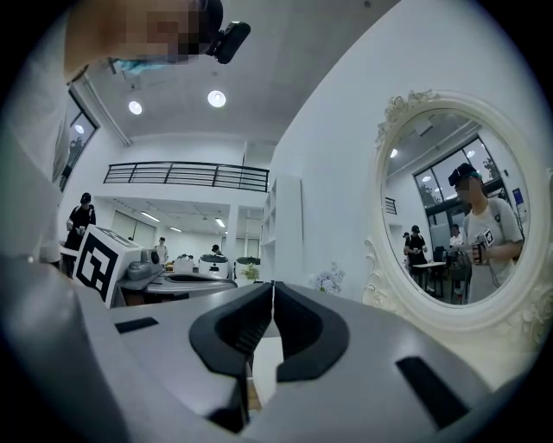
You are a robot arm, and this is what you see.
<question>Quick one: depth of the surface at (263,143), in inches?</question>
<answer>167 inches</answer>
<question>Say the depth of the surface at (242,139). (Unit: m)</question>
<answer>4.08 metres</answer>
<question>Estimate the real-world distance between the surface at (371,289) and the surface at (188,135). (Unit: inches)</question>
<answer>228 inches</answer>
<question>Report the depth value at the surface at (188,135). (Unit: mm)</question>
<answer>3649 millimetres</answer>
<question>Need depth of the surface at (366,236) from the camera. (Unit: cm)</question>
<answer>47 centimetres</answer>
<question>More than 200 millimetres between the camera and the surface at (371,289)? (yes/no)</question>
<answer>yes</answer>
